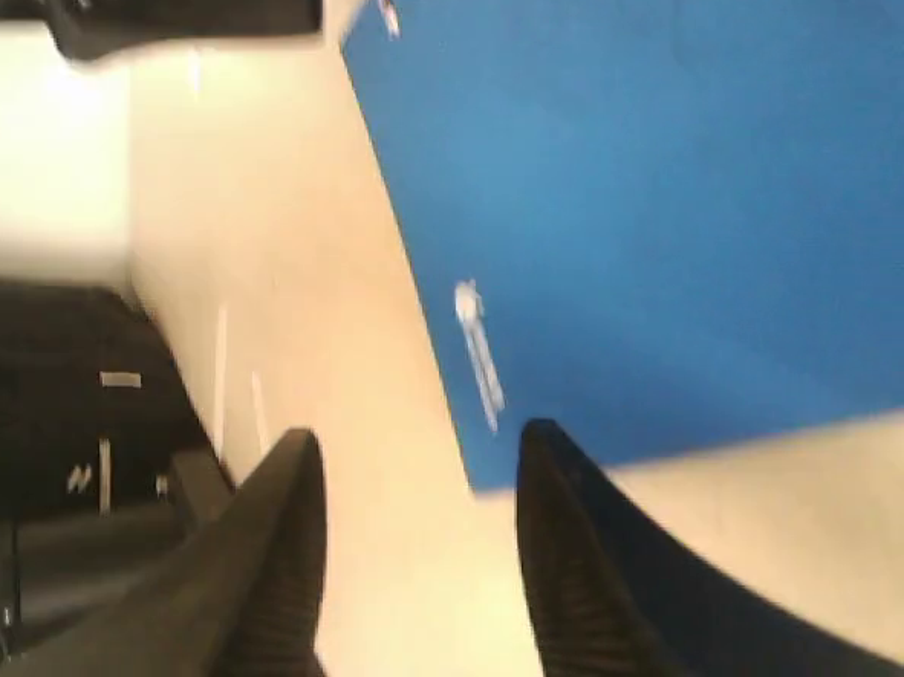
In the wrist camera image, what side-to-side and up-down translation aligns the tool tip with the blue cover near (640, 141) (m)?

right: 0.045 m, then up: 0.045 m

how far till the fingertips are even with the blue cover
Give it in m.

approximately 0.044 m

